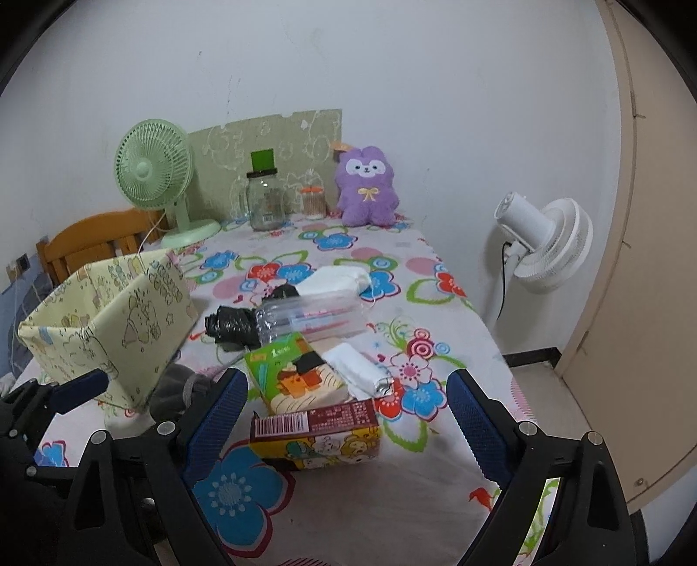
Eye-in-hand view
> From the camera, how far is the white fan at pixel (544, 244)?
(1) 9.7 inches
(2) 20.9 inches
2
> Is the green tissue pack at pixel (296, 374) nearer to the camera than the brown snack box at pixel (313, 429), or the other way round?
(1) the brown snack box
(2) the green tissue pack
1
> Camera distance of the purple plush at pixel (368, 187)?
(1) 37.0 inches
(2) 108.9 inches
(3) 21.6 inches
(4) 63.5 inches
3
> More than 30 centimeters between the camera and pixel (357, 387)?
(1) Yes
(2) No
2
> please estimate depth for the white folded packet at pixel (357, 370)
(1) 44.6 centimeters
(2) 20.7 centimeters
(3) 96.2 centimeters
2
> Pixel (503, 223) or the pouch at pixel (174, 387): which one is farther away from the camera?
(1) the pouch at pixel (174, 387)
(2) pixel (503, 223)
2
